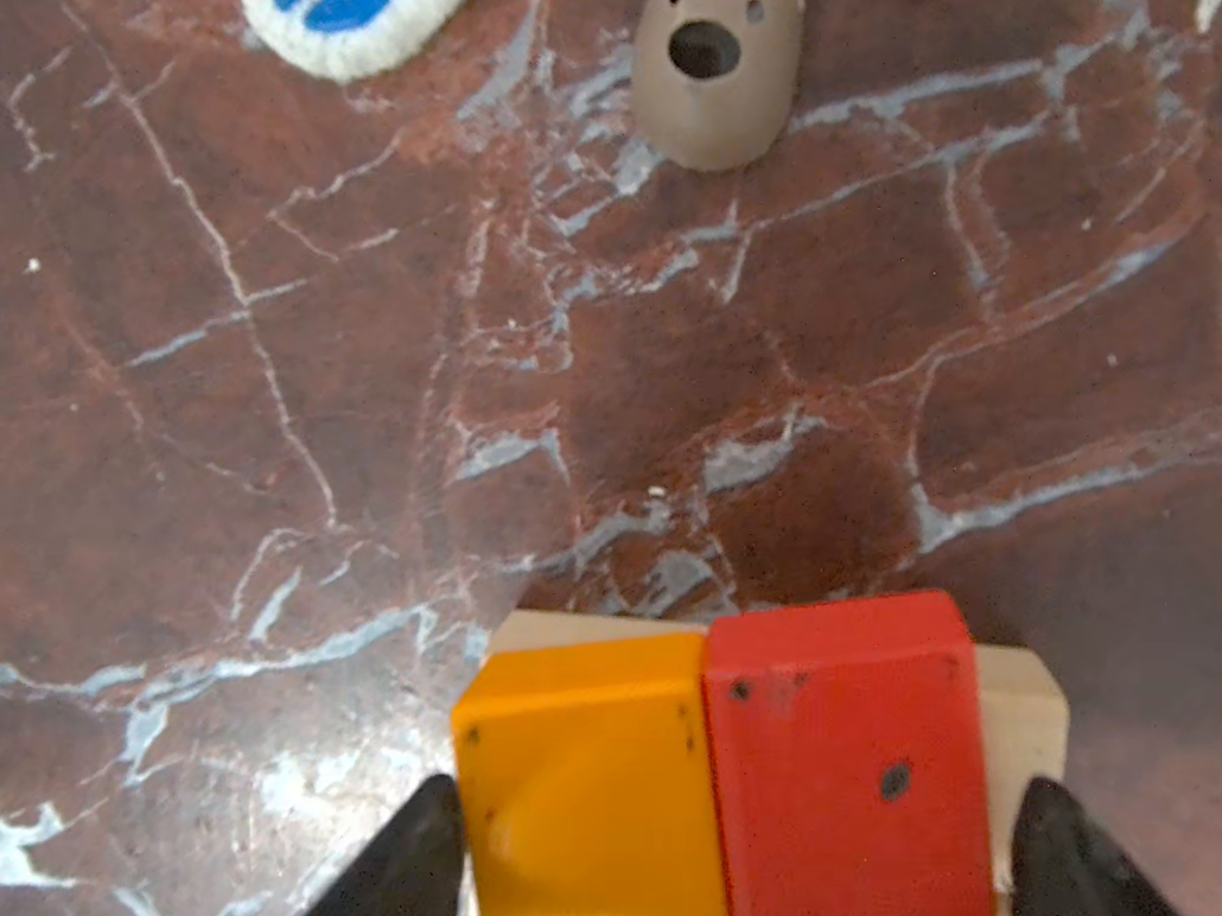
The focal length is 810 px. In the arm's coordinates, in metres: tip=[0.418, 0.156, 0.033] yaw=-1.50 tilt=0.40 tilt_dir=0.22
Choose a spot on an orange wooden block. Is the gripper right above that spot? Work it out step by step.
Orange wooden block: at (593, 821)
Spot straight below the gripper: (721, 814)
Offset right in the picture ≈ -0.014 m
Offset up in the picture ≈ 0.003 m
Picture right, in the arm's axes = (cos(yaw), sin(yaw)) = (cos(-1.50), sin(-1.50)) = (0.071, -0.997)
Picture up, in the arm's axes = (-sin(yaw), cos(yaw)) = (0.997, 0.071)
Move = offset right * picture right + offset up * picture up = -0.014 * (0.071, -0.997) + 0.003 * (0.997, 0.071) = (0.002, 0.014) m
Target = tip + move = (0.418, 0.156) + (0.002, 0.014) = (0.420, 0.170) m
Distance to move = sqrt(0.002^2 + 0.014^2) = 0.014 m
Lined up (within 0.02 m)? 0.014 < 0.02, so yes
